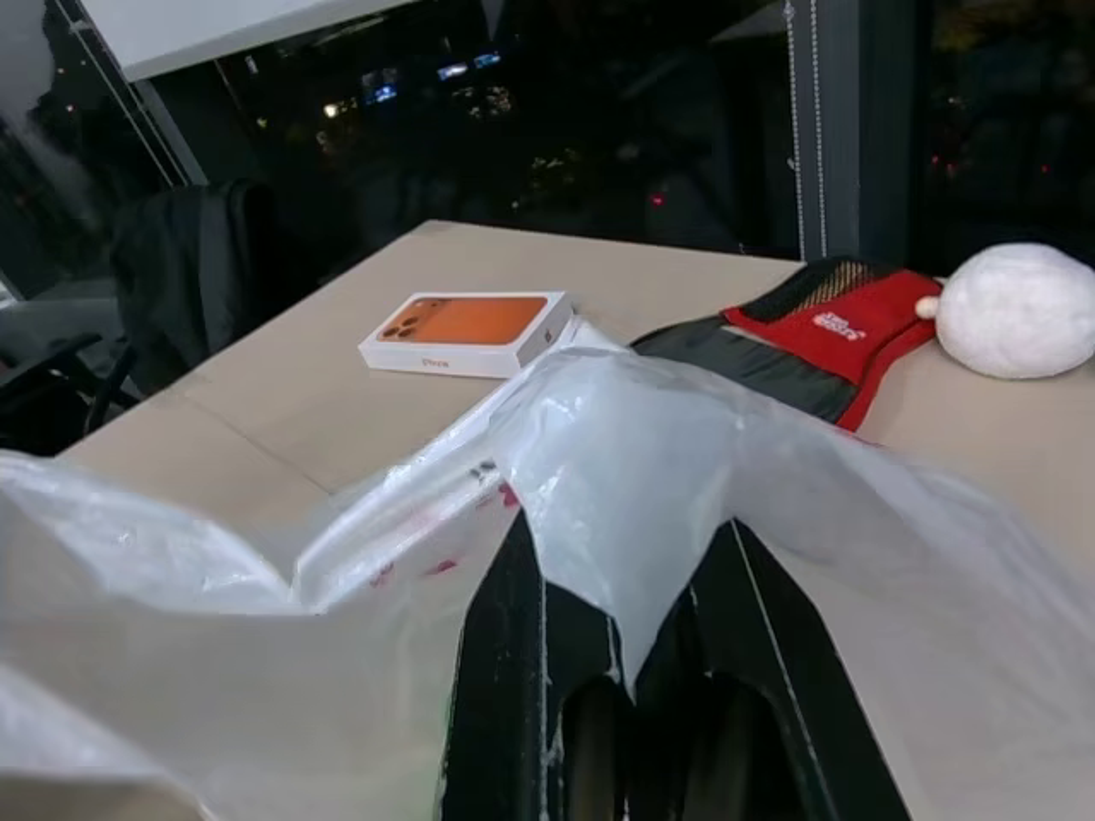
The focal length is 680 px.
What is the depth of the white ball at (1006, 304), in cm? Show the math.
Actual span ≈ 7.4 cm
Edge pixels: (1006, 245), (1006, 378)
Span in the image = 378 − 245 = 133 px
Depth = focal length × actual span ÷ span in the image = 680 × 7.4 ÷ 133 = 37.8 cm
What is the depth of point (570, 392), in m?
0.082
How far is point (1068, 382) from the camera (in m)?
0.367
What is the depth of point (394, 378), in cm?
59.5
